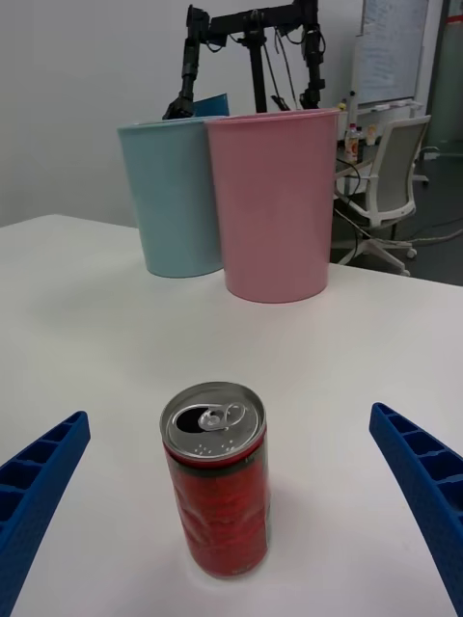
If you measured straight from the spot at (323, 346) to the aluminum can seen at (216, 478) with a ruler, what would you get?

0.26 metres

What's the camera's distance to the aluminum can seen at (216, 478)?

0.17 metres

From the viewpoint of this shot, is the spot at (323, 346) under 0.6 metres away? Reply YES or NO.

YES

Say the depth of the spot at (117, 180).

1.80 metres

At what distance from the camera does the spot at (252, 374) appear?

0.37 metres

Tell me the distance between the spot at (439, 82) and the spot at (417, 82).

2.19 metres

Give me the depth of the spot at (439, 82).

5.78 metres

